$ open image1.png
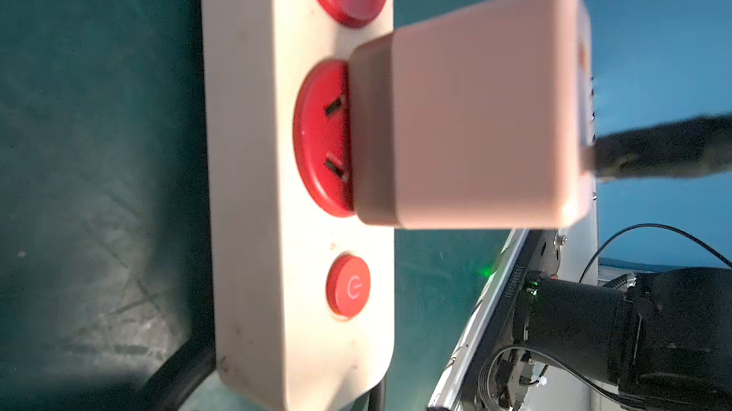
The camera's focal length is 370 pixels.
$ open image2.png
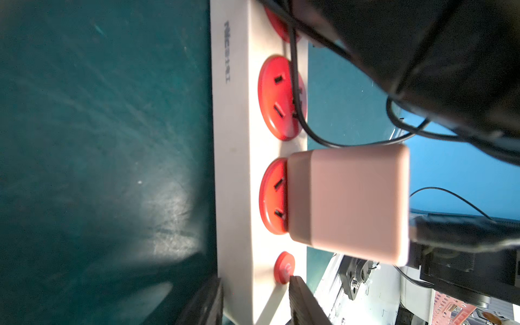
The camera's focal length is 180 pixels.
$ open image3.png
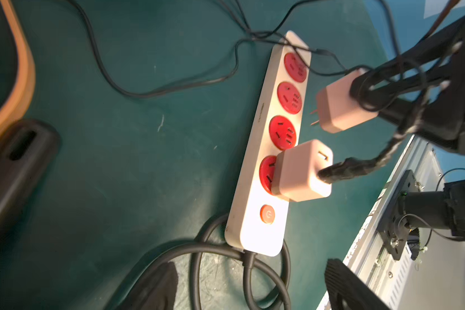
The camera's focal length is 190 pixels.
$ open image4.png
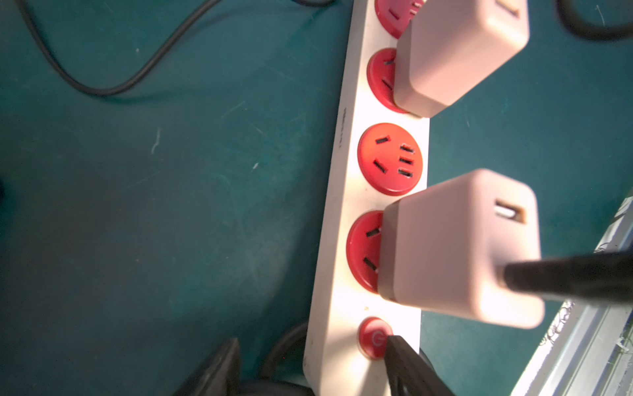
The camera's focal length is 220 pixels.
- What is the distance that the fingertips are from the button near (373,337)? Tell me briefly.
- approx 2.5 centimetres
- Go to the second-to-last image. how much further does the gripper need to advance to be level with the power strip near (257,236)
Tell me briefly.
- Something like 4.9 centimetres.
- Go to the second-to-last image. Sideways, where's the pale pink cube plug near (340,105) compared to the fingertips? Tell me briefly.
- I'd say 8.0 centimetres to the right.
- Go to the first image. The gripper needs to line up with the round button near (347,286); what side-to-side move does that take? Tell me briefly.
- My estimate is 0.8 centimetres to the right.
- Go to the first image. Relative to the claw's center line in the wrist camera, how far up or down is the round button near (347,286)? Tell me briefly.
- 2.7 centimetres up.
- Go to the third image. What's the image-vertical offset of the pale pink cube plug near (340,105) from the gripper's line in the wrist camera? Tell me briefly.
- I'd say 4.8 centimetres up.
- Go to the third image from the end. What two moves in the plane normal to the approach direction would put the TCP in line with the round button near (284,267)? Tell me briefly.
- Shift it 1.4 centimetres to the right and 0.7 centimetres up.
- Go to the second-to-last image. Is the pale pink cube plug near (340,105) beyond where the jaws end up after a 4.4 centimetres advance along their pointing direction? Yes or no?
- Yes
